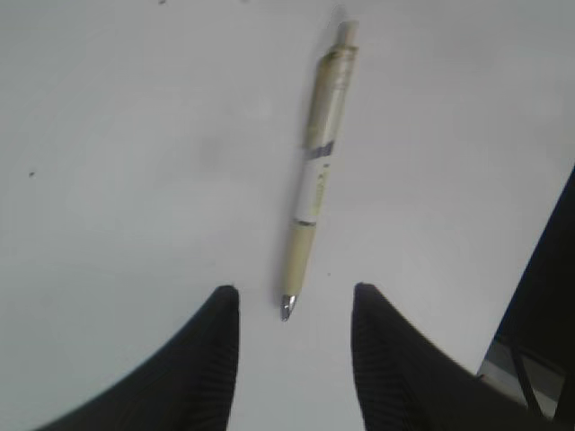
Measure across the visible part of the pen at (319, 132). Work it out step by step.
Actual span ≈ 13.9 cm
Opposite edges: (282, 300), (345, 22)
Apparent span = √((345 − 282)² + (300 − 22)²) = 285 px
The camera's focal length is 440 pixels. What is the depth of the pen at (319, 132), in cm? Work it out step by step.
Depth = focal length × actual span ÷ apparent span = 440 × 13.9 ÷ 285 = 21.5 cm
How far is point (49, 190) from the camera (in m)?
0.20
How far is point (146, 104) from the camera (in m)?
0.20
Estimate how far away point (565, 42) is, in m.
0.22
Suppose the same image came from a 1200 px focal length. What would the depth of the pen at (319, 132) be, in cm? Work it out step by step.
Depth = focal length × actual span ÷ apparent span = 1200 × 13.9 ÷ 285 = 58.5 cm
